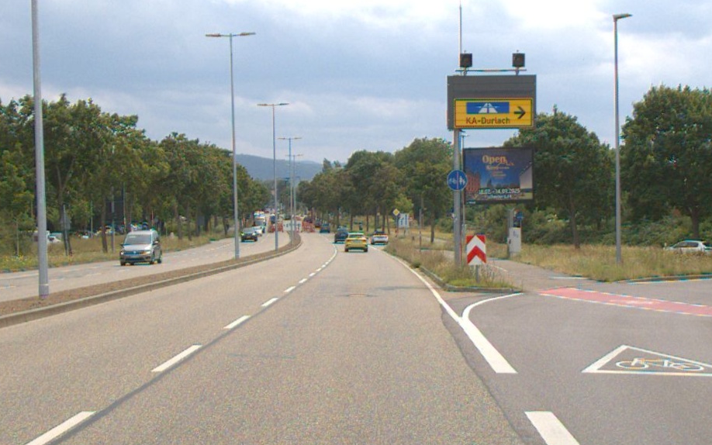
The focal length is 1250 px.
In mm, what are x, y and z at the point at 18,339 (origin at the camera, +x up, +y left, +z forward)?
(-1553, 4690, 17445)

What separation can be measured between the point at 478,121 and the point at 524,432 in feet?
90.6

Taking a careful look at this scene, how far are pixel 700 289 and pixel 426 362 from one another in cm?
2411

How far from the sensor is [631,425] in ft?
32.6

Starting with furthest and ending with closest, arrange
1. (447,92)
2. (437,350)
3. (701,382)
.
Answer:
(447,92) > (437,350) > (701,382)

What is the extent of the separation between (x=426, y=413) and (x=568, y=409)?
1300 millimetres

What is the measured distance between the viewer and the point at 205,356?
1510cm

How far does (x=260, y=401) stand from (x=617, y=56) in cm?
3499

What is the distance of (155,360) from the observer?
48.2 feet

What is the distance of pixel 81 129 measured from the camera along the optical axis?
262ft

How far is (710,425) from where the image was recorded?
10134 millimetres

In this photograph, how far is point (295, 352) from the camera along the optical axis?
51.9 feet

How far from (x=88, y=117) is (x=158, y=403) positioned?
71138 mm

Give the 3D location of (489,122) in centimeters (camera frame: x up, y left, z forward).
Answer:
(280, -390, 3674)

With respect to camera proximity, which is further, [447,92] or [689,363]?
[447,92]

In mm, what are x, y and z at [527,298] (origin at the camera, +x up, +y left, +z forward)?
(-1711, -4055, 29565)

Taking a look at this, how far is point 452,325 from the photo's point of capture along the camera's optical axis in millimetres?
20617

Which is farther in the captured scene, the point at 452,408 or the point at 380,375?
the point at 380,375

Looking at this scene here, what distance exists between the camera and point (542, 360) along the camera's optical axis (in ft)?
49.5

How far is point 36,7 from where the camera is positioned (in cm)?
2477

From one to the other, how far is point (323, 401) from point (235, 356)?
13.6ft

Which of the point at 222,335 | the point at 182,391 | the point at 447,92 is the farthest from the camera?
the point at 447,92

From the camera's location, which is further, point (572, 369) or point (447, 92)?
point (447, 92)
